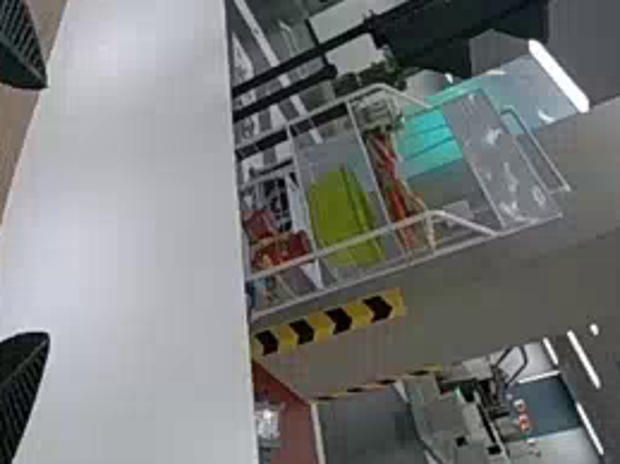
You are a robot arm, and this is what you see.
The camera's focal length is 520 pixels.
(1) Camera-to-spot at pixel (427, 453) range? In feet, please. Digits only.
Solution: 20.8
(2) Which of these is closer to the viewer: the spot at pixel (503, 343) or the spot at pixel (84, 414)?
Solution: spot at pixel (84, 414)
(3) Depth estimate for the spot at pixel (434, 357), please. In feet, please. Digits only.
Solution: 9.3
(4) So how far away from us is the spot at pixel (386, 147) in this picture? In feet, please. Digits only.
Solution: 7.1
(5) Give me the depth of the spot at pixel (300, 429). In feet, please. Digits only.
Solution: 9.7
